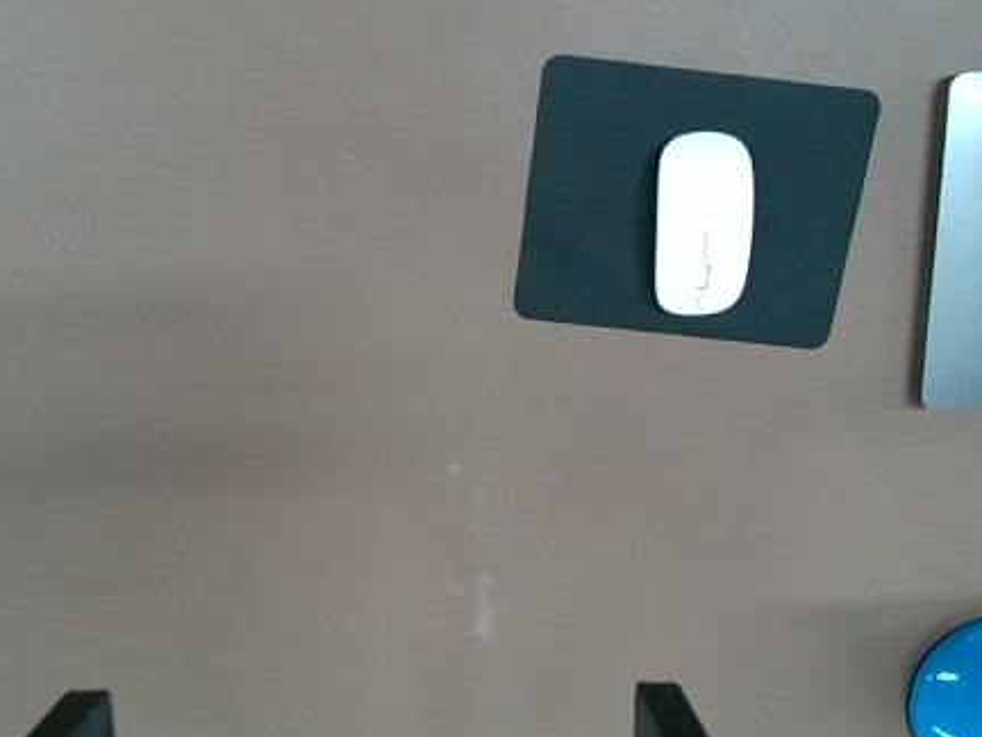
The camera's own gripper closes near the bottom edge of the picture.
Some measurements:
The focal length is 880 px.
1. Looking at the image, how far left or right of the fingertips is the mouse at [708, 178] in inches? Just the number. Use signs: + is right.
6.9
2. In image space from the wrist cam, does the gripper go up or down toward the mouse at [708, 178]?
up
